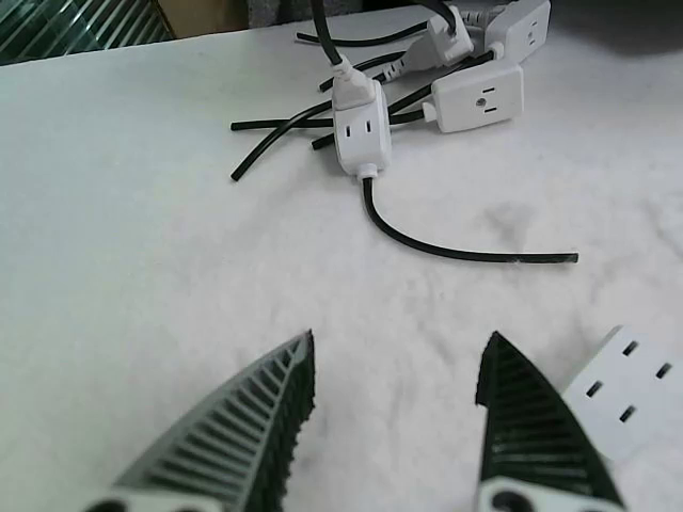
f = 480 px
Question: Relative to the camera, is the spot at pixel (92,223) farther off than the white outlet socket at (624,389)? Answer in JSON.
Answer: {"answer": true}

Question: Estimate depth: the spot at pixel (94,112). In inches, please. Answer in JSON.
Answer: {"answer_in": 15.2}

Question: By how much does the camera's distance to the spot at pixel (661,170) exceed its distance to the spot at pixel (287,393)? In inches, please. Answer in JSON.
Answer: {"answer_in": 5.6}

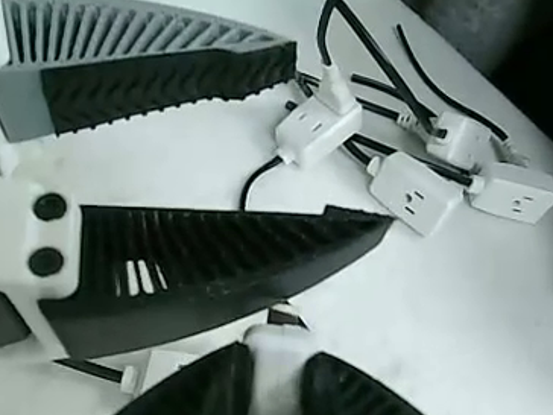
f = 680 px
Question: Relative to the camera, is the spot at pixel (221,412) farther off than the white corded outlet sockets at (418,207)? Answer in JSON.
Answer: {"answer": false}

Question: Estimate depth: the spot at pixel (101,46). In inches, please. Answer in JSON.
Answer: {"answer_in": 5.8}

